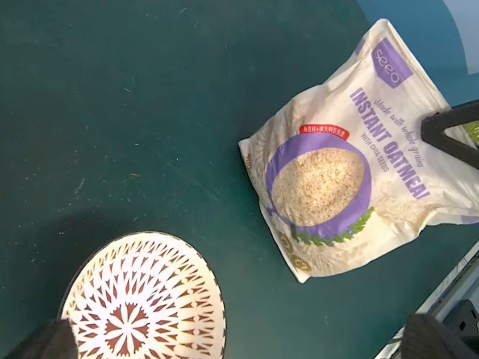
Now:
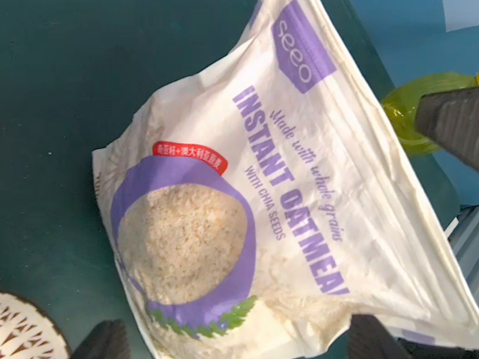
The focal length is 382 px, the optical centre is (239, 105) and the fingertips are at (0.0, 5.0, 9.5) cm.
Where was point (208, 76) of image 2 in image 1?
[333, 84]
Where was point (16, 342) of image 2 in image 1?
[176, 279]
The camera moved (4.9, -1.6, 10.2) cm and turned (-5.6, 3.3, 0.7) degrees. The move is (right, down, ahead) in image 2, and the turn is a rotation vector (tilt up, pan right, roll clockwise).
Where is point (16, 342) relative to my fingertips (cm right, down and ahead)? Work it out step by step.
In image 1: (176, 279)
Lens distortion: small
With the camera's turn undone = (176, 279) rotated by (5.6, -3.3, -0.7) degrees = (158, 238)
Disparity in x = 158 - 16 = 142 px
Pixels from centre = 158 - 239 = -81 px
Depth = (focal length × move right - pixels from centre × move ahead) / disparity = (382 × 4.9 - (-81) × 10.2) / 142 = (1871.8 - (-826.2)) / 142 = 2698 / 142 = 19.0 cm
Right of the camera ≈ -11.1 cm
Down from the camera ≈ 11.0 cm
From the fingertips = (right, down, depth) - fingertips = (-11.1, 11.0, 19.0) - (0.0, 5.0, 9.5) = (-11.1, 6.0, 9.5) cm
Between the fingers? no
